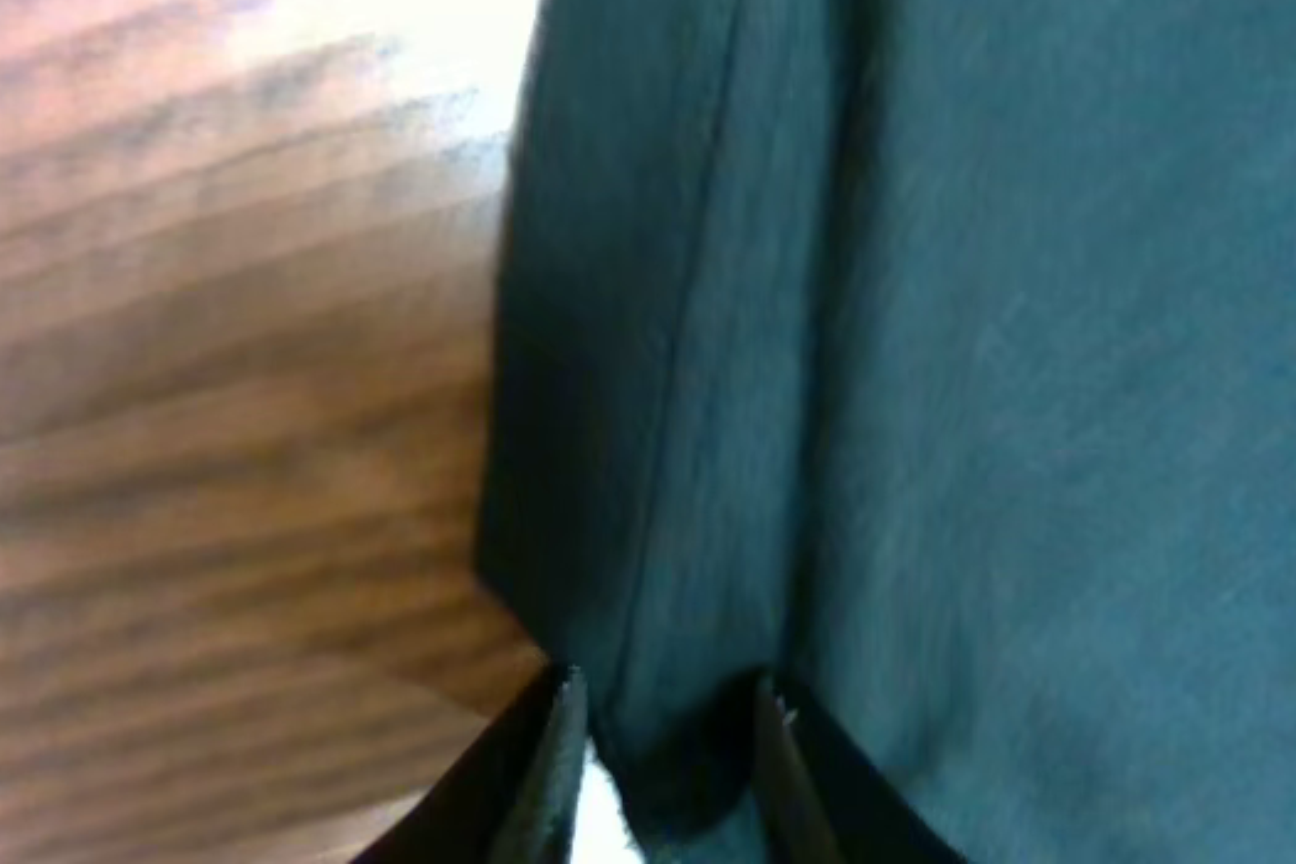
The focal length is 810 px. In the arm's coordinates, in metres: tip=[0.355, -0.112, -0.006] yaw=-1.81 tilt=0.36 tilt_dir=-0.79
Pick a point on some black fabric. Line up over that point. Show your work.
Black fabric: pixel (976, 435)
Going straight down, the gripper lands at: (665, 704)
Gap right in the picture ≈ 0.039 m
Gap up in the picture ≈ 0.032 m
Picture right, in the arm's axes = (cos(yaw), sin(yaw)) = (cos(-1.81), sin(-1.81)) = (-0.237, -0.972)
Picture up, in the arm's axes = (-sin(yaw), cos(yaw)) = (0.972, -0.237)
Move = gap right × picture right + gap up × picture up = 0.039 × (-0.237, -0.972) + 0.032 × (0.972, -0.237) = (0.022, -0.045) m
New position = tip + move = (0.355, -0.112) + (0.022, -0.045) = (0.377, -0.157) m
Length of the move = √(0.022² + (-0.045)²) = 0.050 m
Already lined up (within 0.02 m)? 0.050 ≥ 0.02, so no
